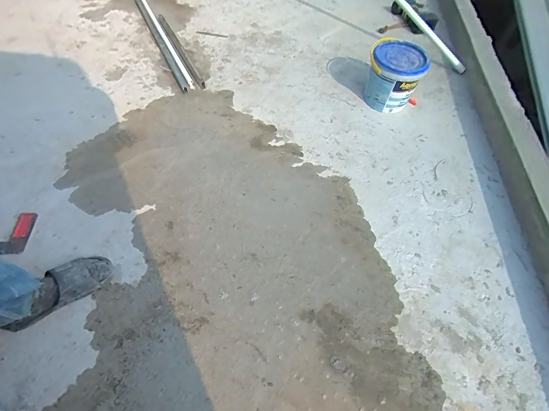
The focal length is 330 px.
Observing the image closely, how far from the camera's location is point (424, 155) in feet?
3.789

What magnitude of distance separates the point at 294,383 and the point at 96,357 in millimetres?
454

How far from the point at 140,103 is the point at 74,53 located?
0.465 metres

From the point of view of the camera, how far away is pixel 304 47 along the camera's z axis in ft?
5.034

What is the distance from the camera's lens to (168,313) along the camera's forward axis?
81.4cm

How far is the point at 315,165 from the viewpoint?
44.64 inches

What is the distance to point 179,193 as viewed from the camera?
3.394ft

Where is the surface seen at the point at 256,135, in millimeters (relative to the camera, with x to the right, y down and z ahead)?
(-66, -255, 1191)

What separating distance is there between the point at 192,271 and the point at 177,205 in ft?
0.754

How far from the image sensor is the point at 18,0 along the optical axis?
162.2 centimetres

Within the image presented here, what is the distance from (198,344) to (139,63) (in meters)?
1.202

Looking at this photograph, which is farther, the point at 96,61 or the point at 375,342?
the point at 96,61

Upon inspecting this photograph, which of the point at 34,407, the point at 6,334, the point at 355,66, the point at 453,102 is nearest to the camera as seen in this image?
the point at 34,407

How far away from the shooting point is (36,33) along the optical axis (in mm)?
1488

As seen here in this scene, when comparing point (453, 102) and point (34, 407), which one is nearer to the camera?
point (34, 407)

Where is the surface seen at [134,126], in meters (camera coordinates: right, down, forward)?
(-0.503, -0.284, 1.185)

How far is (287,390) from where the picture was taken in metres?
0.730

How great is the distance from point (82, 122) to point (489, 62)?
62.78 inches

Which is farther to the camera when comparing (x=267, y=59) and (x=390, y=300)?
(x=267, y=59)

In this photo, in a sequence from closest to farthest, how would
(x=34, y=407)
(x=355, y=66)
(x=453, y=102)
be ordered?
(x=34, y=407) < (x=453, y=102) < (x=355, y=66)

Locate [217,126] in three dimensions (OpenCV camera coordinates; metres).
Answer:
(-0.209, -0.293, 1.210)

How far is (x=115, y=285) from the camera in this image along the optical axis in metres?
0.848

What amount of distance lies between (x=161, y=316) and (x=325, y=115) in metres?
0.916
